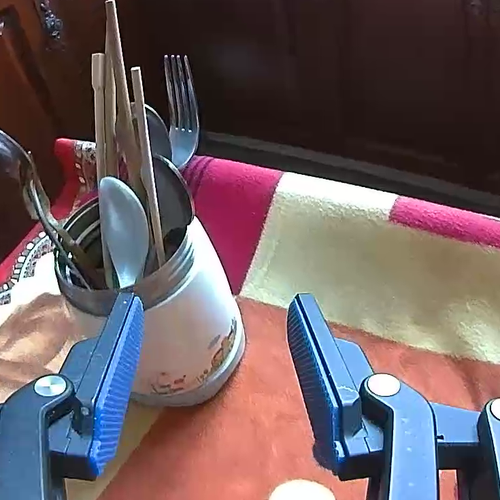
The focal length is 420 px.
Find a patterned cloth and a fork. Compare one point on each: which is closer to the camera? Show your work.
Patterned cloth: at (354, 246), depth ≈ 30.2 cm
Fork: at (176, 65), depth ≈ 22.5 cm
Compare the depths: 22.5 < 30.2
Closer: fork
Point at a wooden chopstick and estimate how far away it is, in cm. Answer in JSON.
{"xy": [150, 200], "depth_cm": 21.1}
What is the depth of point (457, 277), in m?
0.264
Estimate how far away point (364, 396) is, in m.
0.075
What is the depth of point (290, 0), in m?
0.878
